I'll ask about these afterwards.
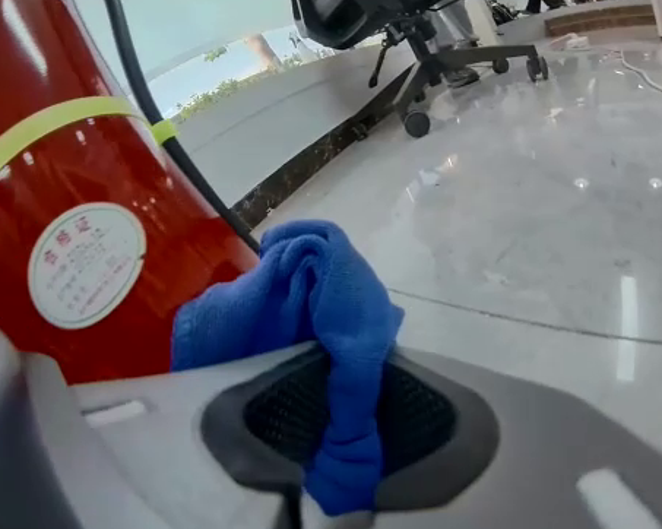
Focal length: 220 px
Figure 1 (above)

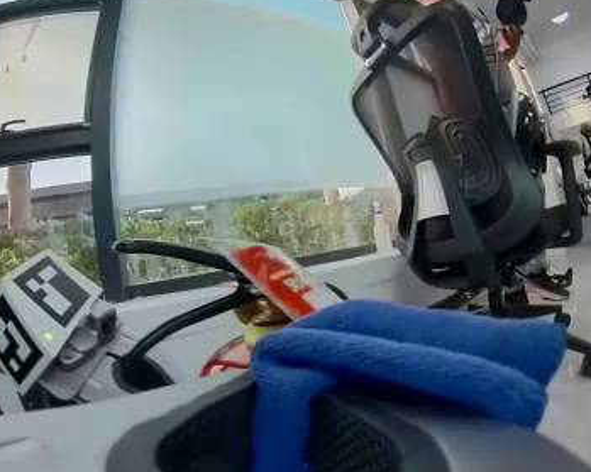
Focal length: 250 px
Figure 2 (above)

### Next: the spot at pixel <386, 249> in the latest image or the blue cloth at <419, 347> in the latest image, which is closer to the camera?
blue cloth at <419, 347> in the latest image

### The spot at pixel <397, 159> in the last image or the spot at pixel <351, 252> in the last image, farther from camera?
spot at pixel <351, 252> in the last image

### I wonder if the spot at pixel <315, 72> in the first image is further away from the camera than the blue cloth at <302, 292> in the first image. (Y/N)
Y

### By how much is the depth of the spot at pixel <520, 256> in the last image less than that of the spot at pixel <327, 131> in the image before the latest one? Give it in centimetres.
26.1

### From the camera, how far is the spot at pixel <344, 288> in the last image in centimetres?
89.9

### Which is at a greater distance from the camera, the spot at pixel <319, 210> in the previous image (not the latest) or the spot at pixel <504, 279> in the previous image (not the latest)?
spot at pixel <319, 210> in the previous image (not the latest)

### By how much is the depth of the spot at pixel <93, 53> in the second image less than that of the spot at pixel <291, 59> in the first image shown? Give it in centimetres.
14.0

